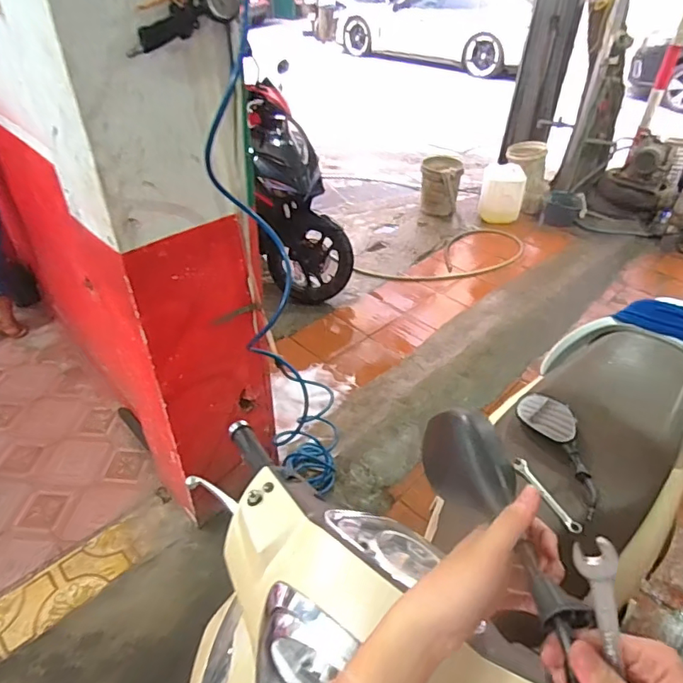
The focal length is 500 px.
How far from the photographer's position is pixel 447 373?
2.240 meters

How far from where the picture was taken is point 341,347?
276.6cm

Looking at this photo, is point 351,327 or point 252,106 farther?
point 351,327

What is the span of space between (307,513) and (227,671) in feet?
0.867

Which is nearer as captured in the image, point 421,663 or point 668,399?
point 421,663

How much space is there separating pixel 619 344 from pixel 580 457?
1.290 ft

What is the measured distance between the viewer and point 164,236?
3.561 feet

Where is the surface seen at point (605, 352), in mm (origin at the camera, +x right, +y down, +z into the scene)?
(649, 27, 1218)

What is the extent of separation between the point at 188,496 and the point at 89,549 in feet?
1.235

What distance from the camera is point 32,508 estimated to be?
67.67 inches

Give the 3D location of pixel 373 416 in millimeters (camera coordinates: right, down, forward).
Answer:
(130, 307, 2022)

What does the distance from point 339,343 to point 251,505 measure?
2224mm

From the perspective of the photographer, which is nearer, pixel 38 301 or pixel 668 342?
pixel 668 342

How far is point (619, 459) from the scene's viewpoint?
97.2cm

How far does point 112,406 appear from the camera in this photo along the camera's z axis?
2.109 metres

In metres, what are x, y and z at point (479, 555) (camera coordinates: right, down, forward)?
(0.099, 0.153, 0.355)

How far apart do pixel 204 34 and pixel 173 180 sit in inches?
10.85

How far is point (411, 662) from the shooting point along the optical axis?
0.345m

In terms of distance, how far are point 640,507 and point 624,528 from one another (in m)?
0.057

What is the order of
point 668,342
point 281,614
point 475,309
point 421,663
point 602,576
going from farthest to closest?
point 475,309
point 668,342
point 281,614
point 421,663
point 602,576

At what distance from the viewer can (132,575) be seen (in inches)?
59.30

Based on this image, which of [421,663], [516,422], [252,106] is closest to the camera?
[421,663]

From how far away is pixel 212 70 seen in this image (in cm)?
98.0
